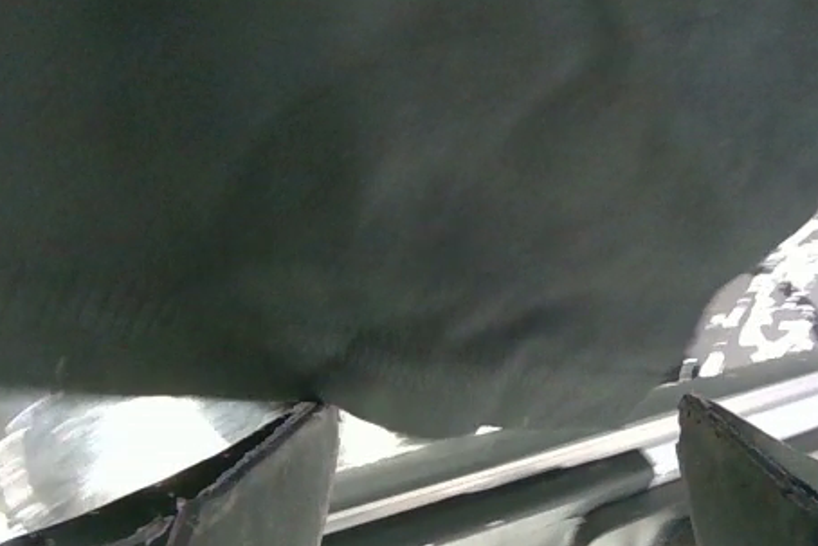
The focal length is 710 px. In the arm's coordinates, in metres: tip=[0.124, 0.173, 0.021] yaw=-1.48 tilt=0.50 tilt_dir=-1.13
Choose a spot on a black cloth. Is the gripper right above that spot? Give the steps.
Black cloth: at (424, 157)
Going straight down, the gripper lands at: (462, 357)
Error right in the image ≈ -0.005 m
Error up in the image ≈ 0.053 m
Image right, in the arm's axes = (cos(yaw), sin(yaw)) = (cos(-1.48), sin(-1.48)) = (0.091, -0.996)
Image up, in the arm's axes = (-sin(yaw), cos(yaw)) = (0.996, 0.091)
Move = error right * image right + error up * image up = -0.005 * (0.091, -0.996) + 0.053 * (0.996, 0.091) = (0.052, 0.010) m
Target = tip + move = (0.124, 0.173) + (0.052, 0.010) = (0.176, 0.183) m
Length of the move = sqrt(0.052^2 + 0.010^2) = 0.053 m
Lined up (within 0.02 m)? 0.053 >= 0.02, so no
